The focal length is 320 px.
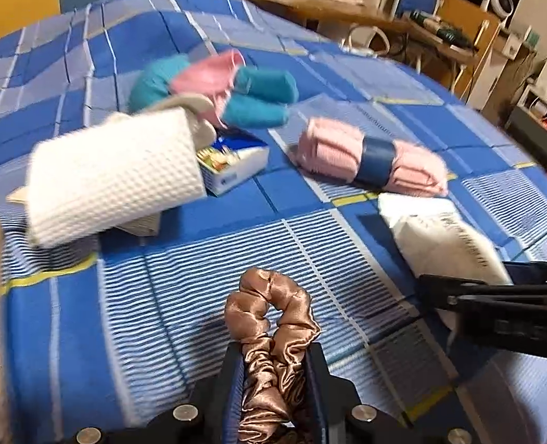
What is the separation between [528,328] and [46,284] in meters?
0.248

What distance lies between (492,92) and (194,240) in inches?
97.90

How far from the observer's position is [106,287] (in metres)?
0.165

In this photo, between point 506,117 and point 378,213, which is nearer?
point 378,213

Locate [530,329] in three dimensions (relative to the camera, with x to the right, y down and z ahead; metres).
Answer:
(0.099, 0.037, 0.088)

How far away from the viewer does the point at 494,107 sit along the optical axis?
194.6 cm

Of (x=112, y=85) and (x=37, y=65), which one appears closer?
(x=112, y=85)

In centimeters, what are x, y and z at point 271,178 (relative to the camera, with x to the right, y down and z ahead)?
(-0.1, -3.5, 25.1)

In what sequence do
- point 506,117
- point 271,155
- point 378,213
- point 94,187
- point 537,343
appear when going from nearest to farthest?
point 537,343
point 94,187
point 378,213
point 271,155
point 506,117

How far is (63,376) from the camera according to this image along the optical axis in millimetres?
123

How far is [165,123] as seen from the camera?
0.515 ft

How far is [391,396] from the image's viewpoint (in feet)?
0.467

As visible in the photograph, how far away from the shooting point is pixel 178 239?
198mm

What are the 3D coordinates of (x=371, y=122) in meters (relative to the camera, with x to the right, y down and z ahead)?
(0.110, -0.115, 0.340)

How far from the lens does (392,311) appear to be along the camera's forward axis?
179 millimetres

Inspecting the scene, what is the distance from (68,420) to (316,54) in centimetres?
54.7

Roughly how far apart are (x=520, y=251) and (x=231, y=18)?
1.771 ft

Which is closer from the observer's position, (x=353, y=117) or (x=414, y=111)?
(x=353, y=117)

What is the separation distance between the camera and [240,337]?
0.112 metres

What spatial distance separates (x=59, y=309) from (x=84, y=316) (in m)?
0.019

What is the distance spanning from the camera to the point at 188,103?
0.615 ft

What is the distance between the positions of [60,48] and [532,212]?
0.774 metres

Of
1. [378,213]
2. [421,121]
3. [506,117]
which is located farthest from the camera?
[506,117]
